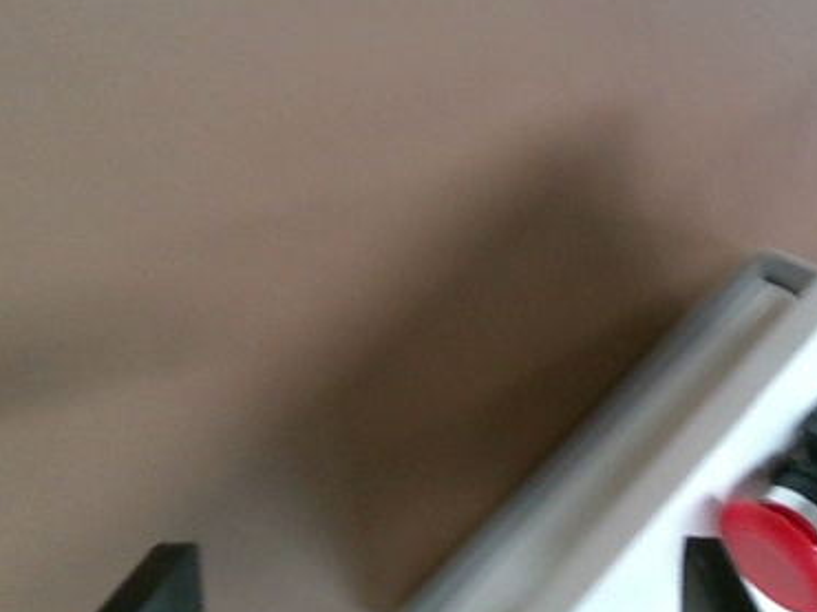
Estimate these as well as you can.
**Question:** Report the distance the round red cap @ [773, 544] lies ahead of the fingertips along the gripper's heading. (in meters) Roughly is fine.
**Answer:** 0.12 m

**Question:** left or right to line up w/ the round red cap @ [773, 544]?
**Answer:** right

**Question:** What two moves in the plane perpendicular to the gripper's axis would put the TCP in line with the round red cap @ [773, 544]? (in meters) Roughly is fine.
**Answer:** 0.10 m to the right and 0.05 m down

